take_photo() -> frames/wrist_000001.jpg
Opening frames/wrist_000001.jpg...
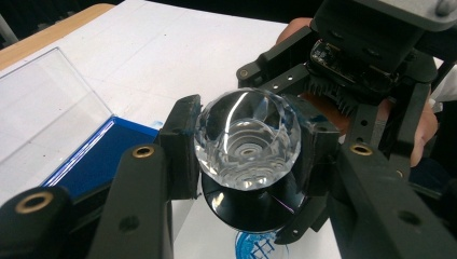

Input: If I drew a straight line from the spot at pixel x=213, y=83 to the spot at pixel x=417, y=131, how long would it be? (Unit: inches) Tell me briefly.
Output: roughly 9.9 inches
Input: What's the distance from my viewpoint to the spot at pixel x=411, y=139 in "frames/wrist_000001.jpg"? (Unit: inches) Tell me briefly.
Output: Looks like 4.4 inches.
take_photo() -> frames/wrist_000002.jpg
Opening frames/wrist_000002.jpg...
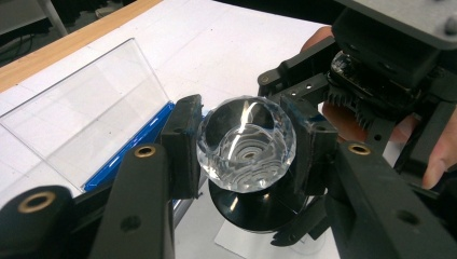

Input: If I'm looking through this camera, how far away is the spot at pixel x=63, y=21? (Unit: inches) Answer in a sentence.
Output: I'd say 67.3 inches.
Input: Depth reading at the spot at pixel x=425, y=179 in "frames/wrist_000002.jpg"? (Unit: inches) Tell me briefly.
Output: 4.5 inches from the camera.
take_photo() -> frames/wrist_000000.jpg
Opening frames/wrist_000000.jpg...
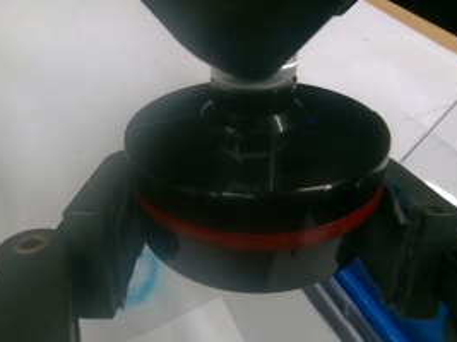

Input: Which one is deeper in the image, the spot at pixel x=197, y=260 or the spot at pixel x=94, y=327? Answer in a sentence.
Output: The spot at pixel x=94, y=327 is the more distant one.
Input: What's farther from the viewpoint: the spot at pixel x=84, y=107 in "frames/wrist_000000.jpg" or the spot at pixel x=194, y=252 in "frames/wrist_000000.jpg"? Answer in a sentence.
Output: That would be the spot at pixel x=84, y=107 in "frames/wrist_000000.jpg".
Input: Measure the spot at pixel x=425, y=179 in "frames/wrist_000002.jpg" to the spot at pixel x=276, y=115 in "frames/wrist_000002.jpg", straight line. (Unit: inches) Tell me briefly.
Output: Estimated: 3.5 inches.
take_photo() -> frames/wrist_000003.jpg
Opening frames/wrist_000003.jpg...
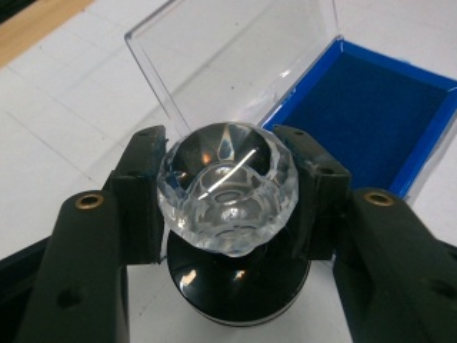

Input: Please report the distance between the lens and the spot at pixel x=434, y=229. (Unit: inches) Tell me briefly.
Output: Maybe 6.5 inches.
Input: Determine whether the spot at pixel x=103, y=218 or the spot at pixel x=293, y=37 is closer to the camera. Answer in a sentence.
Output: The spot at pixel x=103, y=218 is closer to the camera.
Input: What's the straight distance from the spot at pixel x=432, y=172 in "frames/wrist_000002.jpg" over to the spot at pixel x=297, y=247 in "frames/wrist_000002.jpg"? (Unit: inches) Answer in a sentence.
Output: It's about 4.8 inches.
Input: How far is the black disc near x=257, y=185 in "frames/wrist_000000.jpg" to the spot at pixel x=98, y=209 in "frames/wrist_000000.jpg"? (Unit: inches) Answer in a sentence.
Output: My estimate is 1.2 inches.
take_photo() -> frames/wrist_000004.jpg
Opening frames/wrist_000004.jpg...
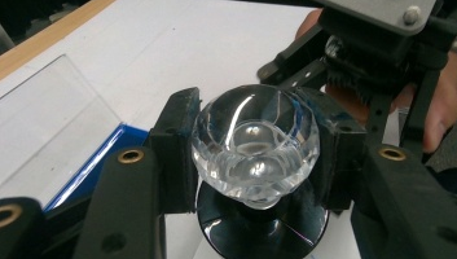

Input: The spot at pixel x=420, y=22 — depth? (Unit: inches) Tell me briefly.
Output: Estimated at 4.1 inches.
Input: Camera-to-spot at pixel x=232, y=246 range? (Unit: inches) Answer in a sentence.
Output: It's roughly 3.7 inches from the lens.
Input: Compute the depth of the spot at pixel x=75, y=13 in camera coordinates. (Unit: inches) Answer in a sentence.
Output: It's about 21.6 inches away.
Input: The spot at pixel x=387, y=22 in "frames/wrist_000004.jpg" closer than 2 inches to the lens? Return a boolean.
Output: False
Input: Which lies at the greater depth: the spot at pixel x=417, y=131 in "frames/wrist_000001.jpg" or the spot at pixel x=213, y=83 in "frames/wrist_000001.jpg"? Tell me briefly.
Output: The spot at pixel x=213, y=83 in "frames/wrist_000001.jpg".
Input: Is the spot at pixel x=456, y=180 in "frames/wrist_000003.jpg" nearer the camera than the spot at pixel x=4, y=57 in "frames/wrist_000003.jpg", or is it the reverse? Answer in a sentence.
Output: The nearer one is the spot at pixel x=456, y=180 in "frames/wrist_000003.jpg".
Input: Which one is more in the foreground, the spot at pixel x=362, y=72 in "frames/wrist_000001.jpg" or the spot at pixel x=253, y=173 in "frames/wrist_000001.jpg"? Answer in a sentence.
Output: The spot at pixel x=253, y=173 in "frames/wrist_000001.jpg" is closest.
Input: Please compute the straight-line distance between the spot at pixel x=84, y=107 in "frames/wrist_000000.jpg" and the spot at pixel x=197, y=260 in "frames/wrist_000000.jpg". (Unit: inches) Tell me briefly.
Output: 7.5 inches
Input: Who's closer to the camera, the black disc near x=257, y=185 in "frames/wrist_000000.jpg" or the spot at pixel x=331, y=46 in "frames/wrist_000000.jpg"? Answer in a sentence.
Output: The closer one is the black disc near x=257, y=185 in "frames/wrist_000000.jpg".
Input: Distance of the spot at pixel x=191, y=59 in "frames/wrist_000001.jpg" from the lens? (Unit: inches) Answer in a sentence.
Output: Its depth is about 14.8 inches.
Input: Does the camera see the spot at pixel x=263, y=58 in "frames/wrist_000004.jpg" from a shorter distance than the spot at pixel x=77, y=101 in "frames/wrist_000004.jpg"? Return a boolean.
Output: False
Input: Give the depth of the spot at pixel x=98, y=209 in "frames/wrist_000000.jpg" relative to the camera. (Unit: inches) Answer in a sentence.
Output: The spot at pixel x=98, y=209 in "frames/wrist_000000.jpg" sits about 2.7 inches away.
